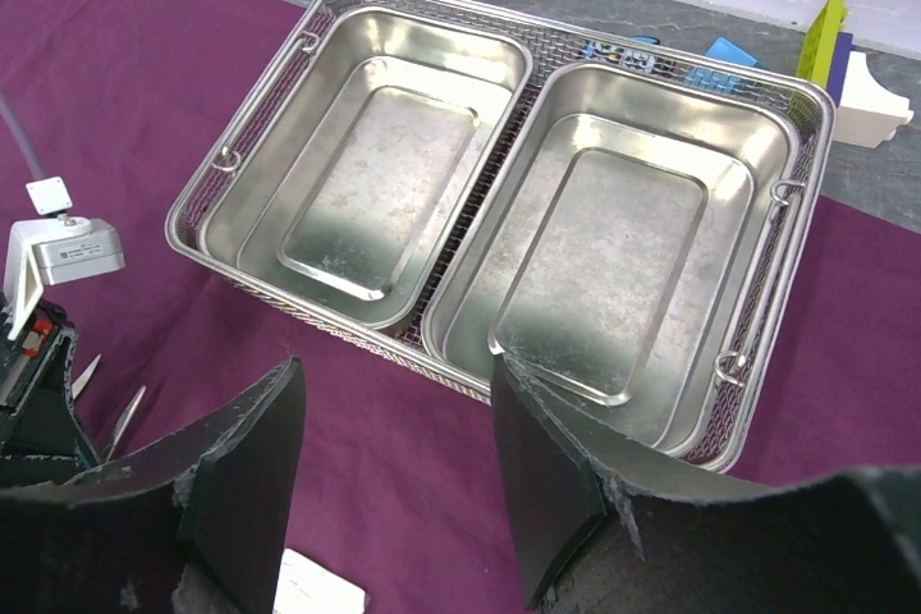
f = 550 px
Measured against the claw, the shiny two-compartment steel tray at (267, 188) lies left.
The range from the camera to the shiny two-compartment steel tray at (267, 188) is four hundred seven millimetres.
